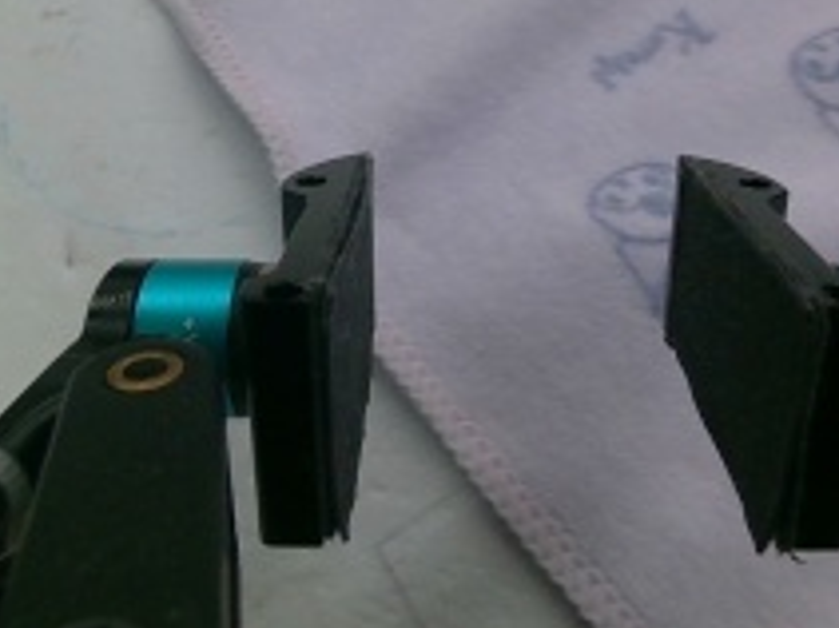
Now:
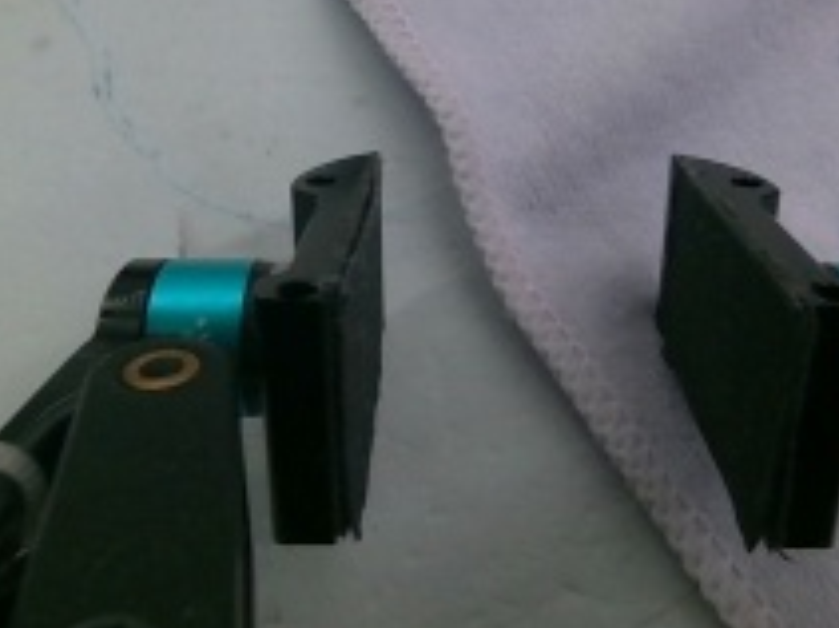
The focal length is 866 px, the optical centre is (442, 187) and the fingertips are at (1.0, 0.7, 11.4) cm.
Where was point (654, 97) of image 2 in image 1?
[440, 113]
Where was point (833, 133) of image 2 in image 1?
[583, 131]
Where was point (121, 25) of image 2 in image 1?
[13, 84]
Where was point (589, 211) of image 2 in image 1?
[390, 206]
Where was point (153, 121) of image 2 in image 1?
[41, 160]
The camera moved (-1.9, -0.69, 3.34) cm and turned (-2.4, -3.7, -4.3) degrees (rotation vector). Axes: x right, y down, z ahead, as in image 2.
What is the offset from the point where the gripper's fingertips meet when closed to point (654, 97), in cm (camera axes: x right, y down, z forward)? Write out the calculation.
In image 1: (440, 113)
Lens distortion: small
Corrected for the turn = (440, 113) rotated by (2.4, 3.7, 4.3) degrees = (503, 78)
Parallax in x = 503 - 654 = -151 px
Pixels from centre = 503 - 442 = 61 px
Depth = (focal length × move right - pixels from centre × move ahead) / parallax = (866 × (-1.9) - 61 × 3.34) / (-151) = (-1645.4 - 203.74) / (-151) = -1849.14 / (-151) = 12.2 cm
Right of the camera = (x - centre x) × depth / focal length = (654 - 442) × 12.2 / 866 = 3.0 cm
Down from the camera = (y - centre y) × depth / focal length = (97 - 187) × 12.2 / 866 = -1.3 cm
From the fingertips = (right, down, depth) - fingertips = (3.0, -1.3, 12.2) - (1.0, 0.7, 11.4) = (2.0, -2.0, 0.8) cm
Between the fingers? no
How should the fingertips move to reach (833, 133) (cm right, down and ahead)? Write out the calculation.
In image 1: (583, 131)
Lens distortion: small
Corrected for the turn = (583, 131) rotated by (2.4, 3.7, 4.3) degrees = (647, 107)
Parallax in x = 647 - 833 = -186 px
Pixels from centre = 647 - 442 = 205 px
Depth = (focal length × move right - pixels from centre × move ahead) / parallax = (866 × (-1.9) - 205 × 3.34) / (-186) = (-1645.4 - 684.7) / (-186) = -2330.1 / (-186) = 12.5 cm
Right of the camera = (x - centre x) × depth / focal length = (833 - 442) × 12.5 / 866 = 5.6 cm
Down from the camera = (y - centre y) × depth / focal length = (133 - 187) × 12.5 / 866 = -0.8 cm
From the fingertips = (right, down, depth) - fingertips = (5.6, -0.8, 12.5) - (1.0, 0.7, 11.4) = (4.6, -1.5, 1.1) cm
Between the fingers? no
